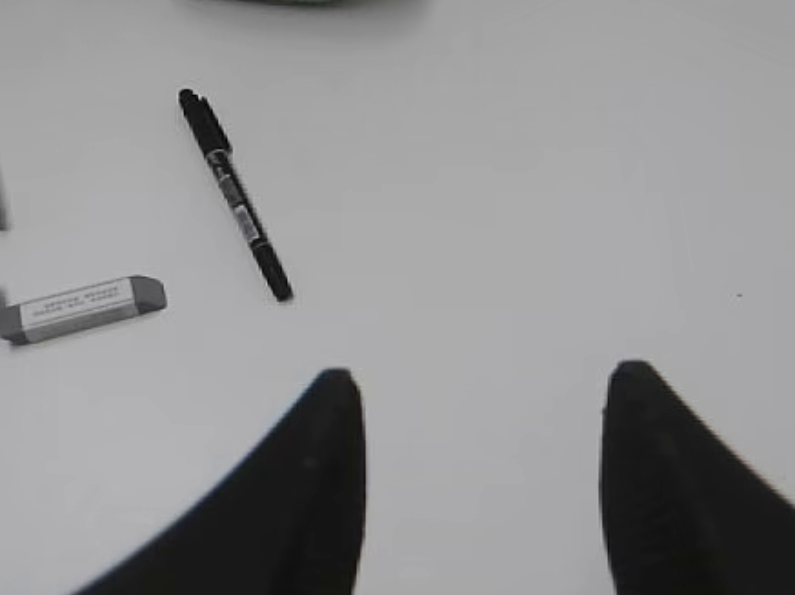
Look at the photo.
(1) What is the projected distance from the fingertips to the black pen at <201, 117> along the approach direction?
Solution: around 33.9 cm
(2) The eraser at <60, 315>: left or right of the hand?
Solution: left
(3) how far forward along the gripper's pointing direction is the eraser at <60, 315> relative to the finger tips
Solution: around 23.3 cm
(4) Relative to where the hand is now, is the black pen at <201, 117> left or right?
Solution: left
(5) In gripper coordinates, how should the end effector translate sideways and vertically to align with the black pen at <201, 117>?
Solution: left 13.8 cm and down 5.4 cm
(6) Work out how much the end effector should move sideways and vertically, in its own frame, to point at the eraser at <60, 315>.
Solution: left 17.4 cm and down 10.8 cm
